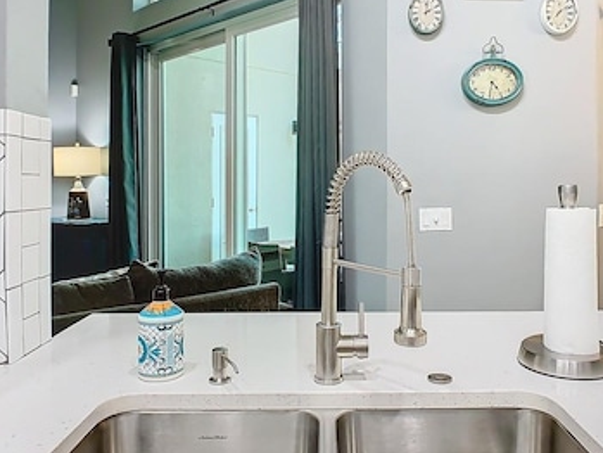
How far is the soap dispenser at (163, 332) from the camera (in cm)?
94.9
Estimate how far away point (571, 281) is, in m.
0.97
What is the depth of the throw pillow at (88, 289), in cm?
208.4
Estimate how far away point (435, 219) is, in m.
2.42
